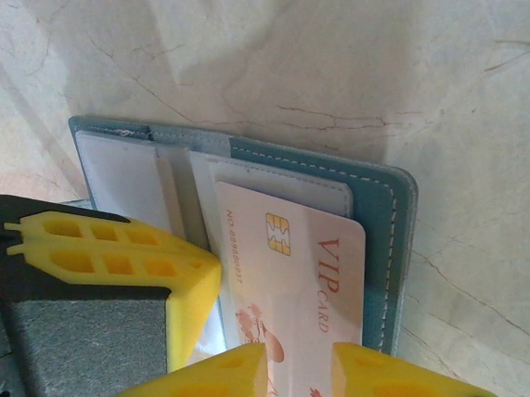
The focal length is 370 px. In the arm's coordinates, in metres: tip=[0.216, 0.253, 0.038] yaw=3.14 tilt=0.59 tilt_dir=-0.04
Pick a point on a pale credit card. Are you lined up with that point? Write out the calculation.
Pale credit card: pixel (293, 257)
Going straight down, the gripper lands at: (332, 321)
Offset right in the picture: about -0.013 m
Offset up in the picture: about 0.018 m
Picture right, in the arm's axes = (cos(yaw), sin(yaw)) = (cos(3.14), sin(3.14)) = (-1.000, 0.002)
Picture up, in the arm's axes = (-sin(yaw), cos(yaw)) = (-0.002, -1.000)
Move = offset right * picture right + offset up * picture up = -0.013 * (-1.000, 0.002) + 0.018 * (-0.002, -1.000) = (0.013, -0.018) m
Goal = tip + move = (0.216, 0.253) + (0.013, -0.018) = (0.229, 0.235) m
Length of the move = sqrt(0.013^2 + (-0.018)^2) = 0.022 m
Lined up (within 0.02 m)? 0.022 >= 0.02, so no
